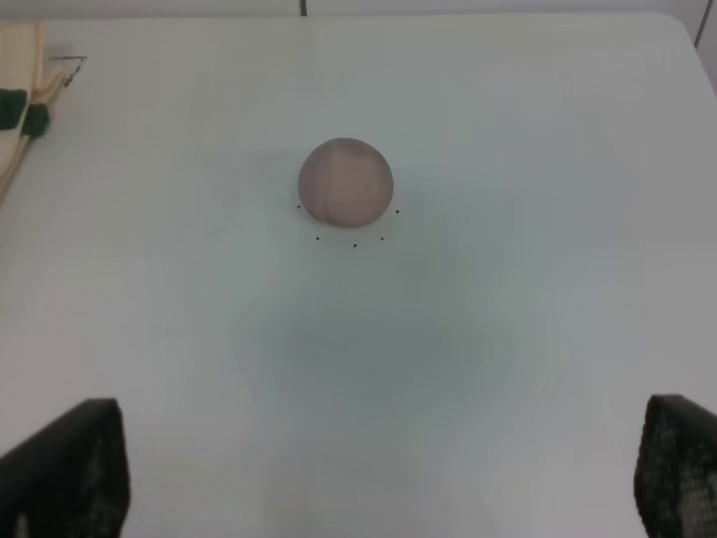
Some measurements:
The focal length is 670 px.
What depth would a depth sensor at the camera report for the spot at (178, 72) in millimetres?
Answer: The picture puts the spot at (178, 72) at a depth of 667 millimetres.
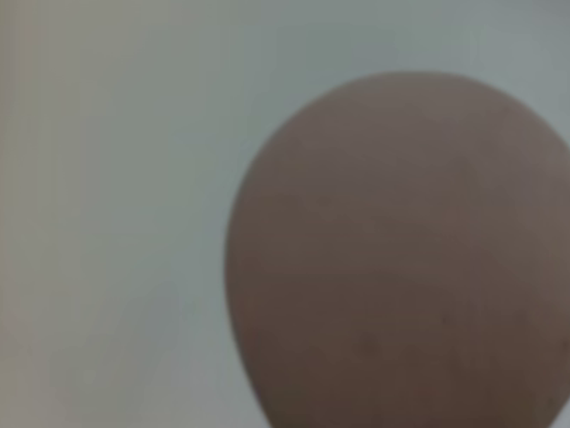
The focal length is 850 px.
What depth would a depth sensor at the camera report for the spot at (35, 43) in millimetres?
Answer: The picture puts the spot at (35, 43) at a depth of 339 millimetres.
